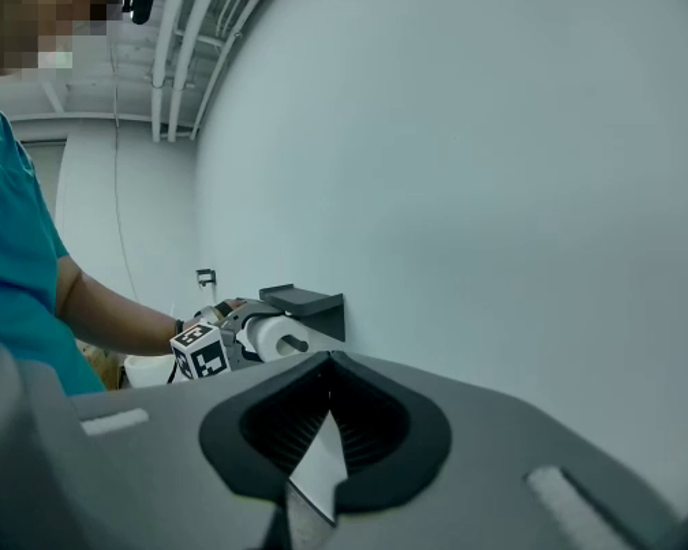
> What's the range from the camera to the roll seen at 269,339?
Roughly 35.2cm.
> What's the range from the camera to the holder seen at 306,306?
Roughly 32.3cm.
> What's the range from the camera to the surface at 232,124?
Roughly 77.4cm.
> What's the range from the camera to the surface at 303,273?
Roughly 44.8cm.
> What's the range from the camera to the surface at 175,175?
Roughly 165.8cm.
